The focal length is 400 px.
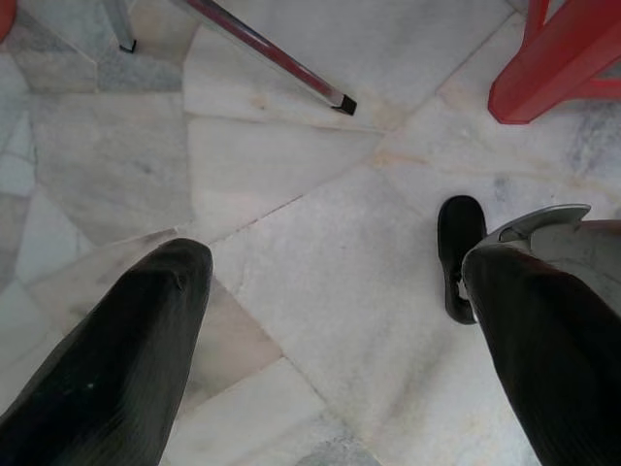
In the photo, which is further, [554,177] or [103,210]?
[103,210]

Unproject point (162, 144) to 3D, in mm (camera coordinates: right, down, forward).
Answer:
(-271, -159, 698)

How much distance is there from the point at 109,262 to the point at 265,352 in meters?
0.333

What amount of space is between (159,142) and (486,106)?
551 mm

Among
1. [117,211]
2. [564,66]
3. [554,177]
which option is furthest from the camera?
[117,211]

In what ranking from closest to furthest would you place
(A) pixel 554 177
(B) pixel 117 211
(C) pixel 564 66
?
(C) pixel 564 66 < (A) pixel 554 177 < (B) pixel 117 211

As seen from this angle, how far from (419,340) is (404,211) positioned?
0.209 meters

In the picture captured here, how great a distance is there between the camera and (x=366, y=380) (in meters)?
0.648

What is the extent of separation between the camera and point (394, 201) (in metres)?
0.636

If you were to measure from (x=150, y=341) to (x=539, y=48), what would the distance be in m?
0.536

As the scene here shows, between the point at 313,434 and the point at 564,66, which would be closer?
the point at 564,66

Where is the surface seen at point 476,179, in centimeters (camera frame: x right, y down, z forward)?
(25.4, -8.5, 61.7)

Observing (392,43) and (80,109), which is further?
(80,109)

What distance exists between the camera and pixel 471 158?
617 millimetres

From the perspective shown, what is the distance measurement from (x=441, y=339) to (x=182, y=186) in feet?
1.658

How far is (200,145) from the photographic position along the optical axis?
2.248 feet

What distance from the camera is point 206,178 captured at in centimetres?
68.5

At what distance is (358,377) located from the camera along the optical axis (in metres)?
0.649

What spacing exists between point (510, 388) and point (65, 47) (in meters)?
0.904

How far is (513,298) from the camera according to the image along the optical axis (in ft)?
0.260

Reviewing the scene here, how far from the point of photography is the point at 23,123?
29.39 inches

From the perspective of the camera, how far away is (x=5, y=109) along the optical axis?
753 millimetres

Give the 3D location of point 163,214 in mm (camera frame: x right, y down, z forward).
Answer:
(-269, -35, 700)
